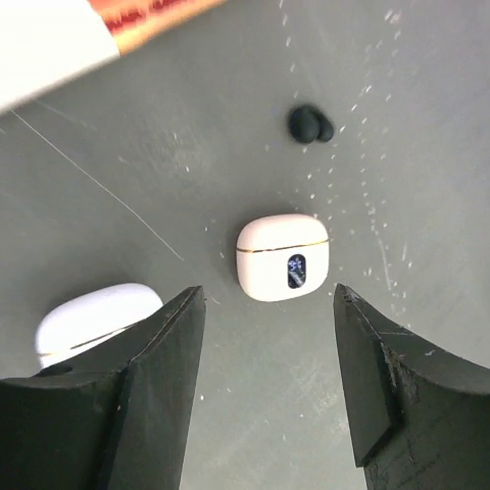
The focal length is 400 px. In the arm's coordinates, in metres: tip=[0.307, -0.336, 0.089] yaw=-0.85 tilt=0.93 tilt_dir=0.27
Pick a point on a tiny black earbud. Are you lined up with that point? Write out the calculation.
Tiny black earbud: at (309, 125)
Where the gripper would land if lowered straight down: (204, 275)
Gap right in the picture ≈ 0.054 m
Gap up in the picture ≈ 0.080 m
Picture right, in the arm's axes = (cos(yaw), sin(yaw)) = (cos(-0.85), sin(-0.85)) = (0.660, -0.751)
Picture up, in the arm's axes = (-sin(yaw), cos(yaw)) = (0.751, 0.660)
Move = gap right × picture right + gap up × picture up = 0.054 × (0.660, -0.751) + 0.080 × (0.751, 0.660) = (0.096, 0.012) m
New position = tip + move = (0.307, -0.336) + (0.096, 0.012) = (0.403, -0.324) m
Length of the move = √(0.096² + 0.012²) = 0.097 m
Lined up (within 0.02 m)? 0.097 ≥ 0.02, so no
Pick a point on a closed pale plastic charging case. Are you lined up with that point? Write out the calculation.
Closed pale plastic charging case: at (282, 258)
Where the gripper would land if lowered straight down: (204, 275)
Gap right in the picture ≈ 0.033 m
Gap up in the picture ≈ 0.008 m
Picture right, in the arm's axes = (cos(yaw), sin(yaw)) = (cos(-0.85), sin(-0.85)) = (0.660, -0.751)
Picture up, in the arm's axes = (-sin(yaw), cos(yaw)) = (0.751, 0.660)
Move = gap right × picture right + gap up × picture up = 0.033 × (0.660, -0.751) + 0.008 × (0.751, 0.660) = (0.028, -0.020) m
New position = tip + move = (0.307, -0.336) + (0.028, -0.020) = (0.335, -0.356) m
Length of the move = √(0.028² + (-0.020)²) = 0.034 m
Lined up (within 0.02 m)? 0.034 ≥ 0.02, so no
